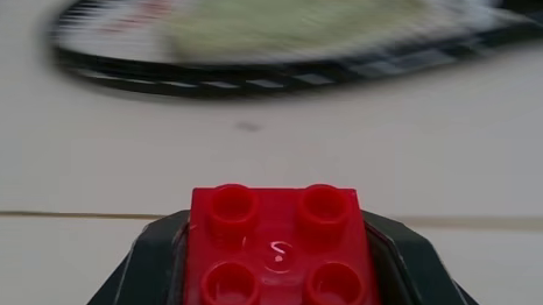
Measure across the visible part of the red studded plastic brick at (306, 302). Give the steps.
True span ≈ 3.1 cm
Endpoints: (183, 302), (379, 302)
Apparent span = 379 - 183 = 196 px
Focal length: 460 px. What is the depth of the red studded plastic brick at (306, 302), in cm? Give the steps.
Distance = focal length × true span / apparent span = 460 × 3.1 / 196 = 7.3 cm
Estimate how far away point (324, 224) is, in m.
0.08
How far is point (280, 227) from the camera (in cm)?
8.0
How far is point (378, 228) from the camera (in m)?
0.08
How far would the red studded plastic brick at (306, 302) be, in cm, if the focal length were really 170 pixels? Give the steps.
Distance = focal length × true span / apparent span = 170 × 3.1 / 196 = 2.7 cm
